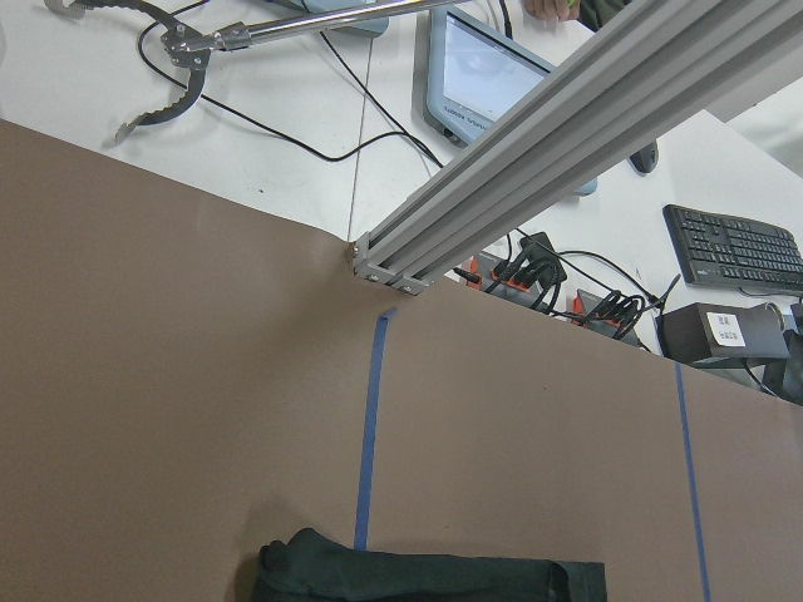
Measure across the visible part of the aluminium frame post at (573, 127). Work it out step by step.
Real size ~ 6.3 cm
Edge pixels: (544, 80), (601, 172)
Apparent size = sqrt((601 - 544)**2 + (172 - 80)**2) = 108 px
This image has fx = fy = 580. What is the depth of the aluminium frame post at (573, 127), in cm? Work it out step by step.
Distance from the camera = focal length * real size / apparent size = 580 * 6.3 / 108 = 33.8 cm
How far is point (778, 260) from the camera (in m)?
1.141
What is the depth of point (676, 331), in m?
0.861
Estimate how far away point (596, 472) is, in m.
0.559
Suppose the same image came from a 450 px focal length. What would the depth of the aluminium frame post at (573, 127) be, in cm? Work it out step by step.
Distance from the camera = focal length * real size / apparent size = 450 * 6.3 / 108 = 26.2 cm
